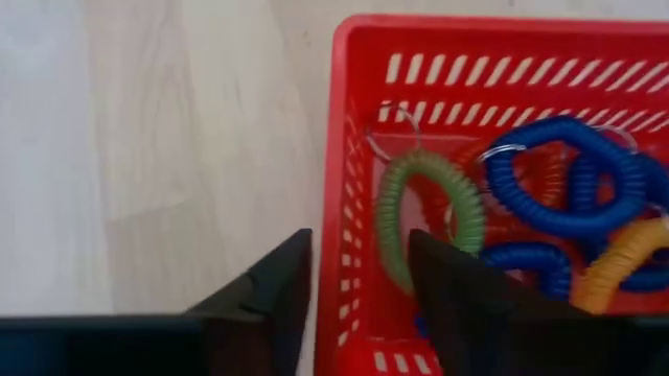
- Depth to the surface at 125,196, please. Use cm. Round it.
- 15 centimeters.
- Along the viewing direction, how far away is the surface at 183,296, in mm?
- 136 millimeters.
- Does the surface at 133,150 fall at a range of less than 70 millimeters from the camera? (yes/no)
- No.
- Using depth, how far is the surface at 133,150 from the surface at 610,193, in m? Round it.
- 0.20 meters.
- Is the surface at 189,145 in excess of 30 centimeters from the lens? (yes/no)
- No.
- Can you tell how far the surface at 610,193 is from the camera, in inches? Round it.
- 5 inches.
